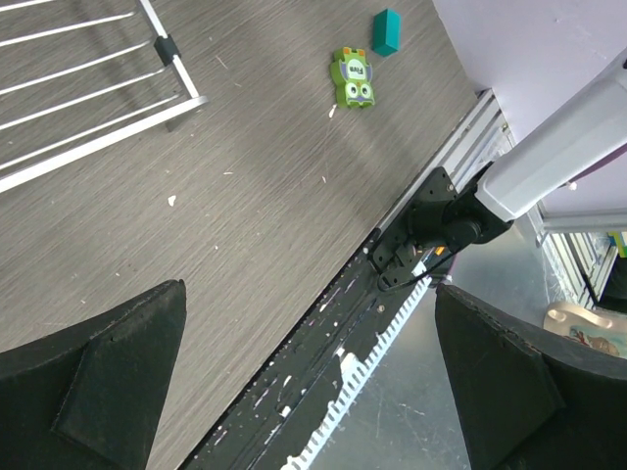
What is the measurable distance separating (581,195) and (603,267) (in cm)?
34.5

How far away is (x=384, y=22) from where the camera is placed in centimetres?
55.4

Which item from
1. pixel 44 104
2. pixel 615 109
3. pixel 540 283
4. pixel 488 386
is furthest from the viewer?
pixel 540 283

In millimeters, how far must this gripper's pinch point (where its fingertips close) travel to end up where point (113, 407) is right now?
72

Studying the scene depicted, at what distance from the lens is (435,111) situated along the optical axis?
0.642 metres

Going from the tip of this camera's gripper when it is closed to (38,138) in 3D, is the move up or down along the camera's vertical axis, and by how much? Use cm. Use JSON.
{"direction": "up", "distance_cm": 9.7}

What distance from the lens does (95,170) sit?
0.364 meters

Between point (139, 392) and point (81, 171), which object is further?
point (81, 171)

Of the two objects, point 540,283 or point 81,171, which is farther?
point 540,283

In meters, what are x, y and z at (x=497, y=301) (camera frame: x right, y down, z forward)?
(0.315, 0.113, 0.719)

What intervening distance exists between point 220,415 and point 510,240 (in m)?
0.578

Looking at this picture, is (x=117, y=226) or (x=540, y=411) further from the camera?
(x=117, y=226)

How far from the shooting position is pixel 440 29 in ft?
2.153

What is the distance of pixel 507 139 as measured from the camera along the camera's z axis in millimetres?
761

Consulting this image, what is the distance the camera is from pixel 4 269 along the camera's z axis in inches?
12.75

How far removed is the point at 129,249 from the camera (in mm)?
379

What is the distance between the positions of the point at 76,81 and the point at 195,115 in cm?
10.4

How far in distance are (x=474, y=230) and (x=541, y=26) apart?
36.8 centimetres

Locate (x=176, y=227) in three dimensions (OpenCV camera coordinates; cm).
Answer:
(-13.0, -0.7, 40.4)

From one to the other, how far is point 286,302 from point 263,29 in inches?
11.92

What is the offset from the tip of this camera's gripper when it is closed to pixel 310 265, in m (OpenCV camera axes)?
(-0.002, 0.017, 0.345)

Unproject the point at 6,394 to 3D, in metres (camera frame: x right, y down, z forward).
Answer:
(-0.046, 0.024, 0.063)

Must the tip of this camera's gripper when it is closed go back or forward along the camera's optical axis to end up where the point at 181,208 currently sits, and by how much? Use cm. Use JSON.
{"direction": "forward", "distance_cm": 25.9}

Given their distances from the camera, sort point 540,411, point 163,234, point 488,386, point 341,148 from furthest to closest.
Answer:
point 341,148
point 163,234
point 488,386
point 540,411

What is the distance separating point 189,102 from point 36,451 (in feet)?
0.929

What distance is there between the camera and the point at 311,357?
0.490 m

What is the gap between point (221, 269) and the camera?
430mm
